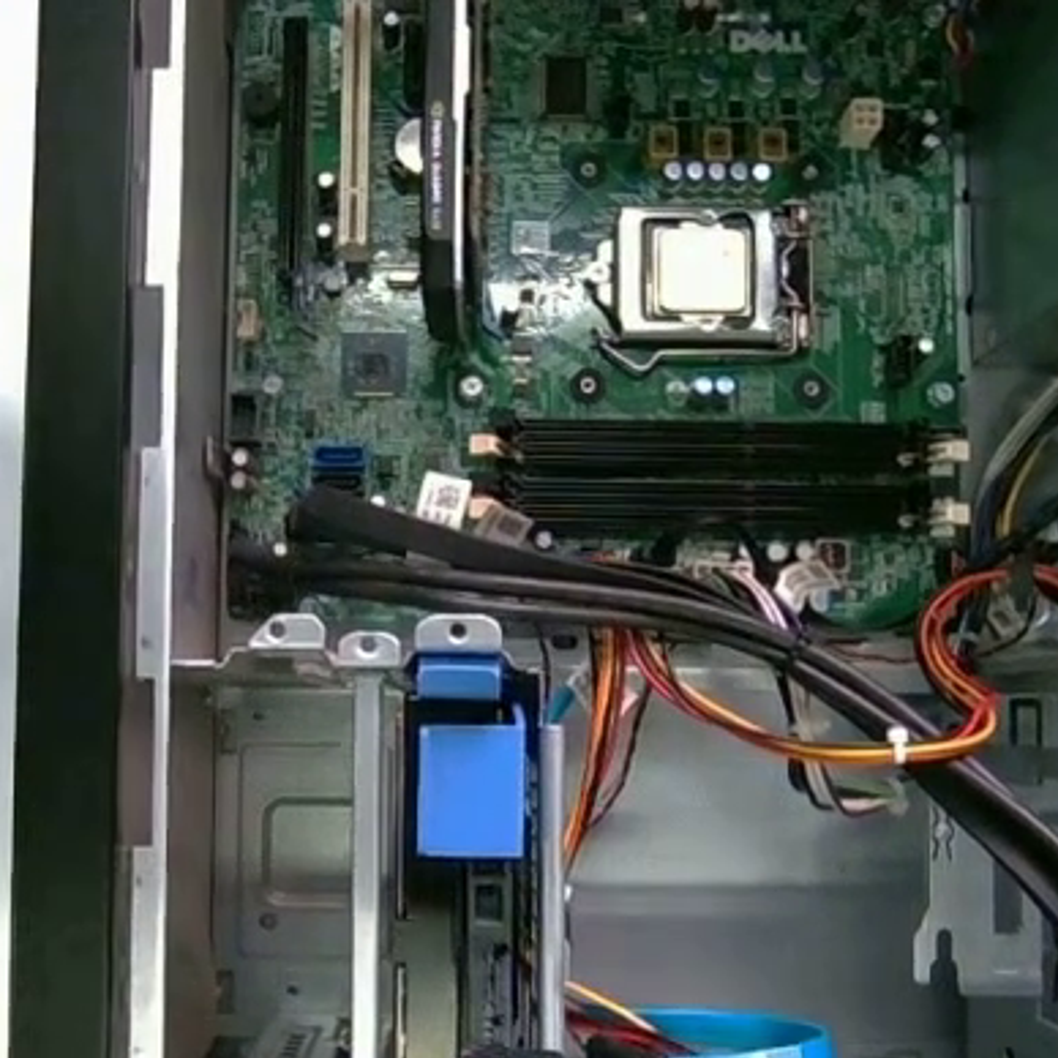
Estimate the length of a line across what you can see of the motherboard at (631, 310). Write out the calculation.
Physical size ≈ 24.4 cm
Endpoints: (235, 310), (958, 310)
Apparent size = 958 − 235 = 723 px
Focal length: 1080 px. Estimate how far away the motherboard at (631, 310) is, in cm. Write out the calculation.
Distance = focal length × physical size ÷ apparent size = 1080 × 24.4 ÷ 723 = 36.4 cm
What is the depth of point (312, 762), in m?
0.37
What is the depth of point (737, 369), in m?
0.36
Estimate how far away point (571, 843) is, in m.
0.30
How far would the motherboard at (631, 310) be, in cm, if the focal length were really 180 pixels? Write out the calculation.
Distance = focal length × physical size ÷ apparent size = 180 × 24.4 ÷ 723 = 6.1 cm
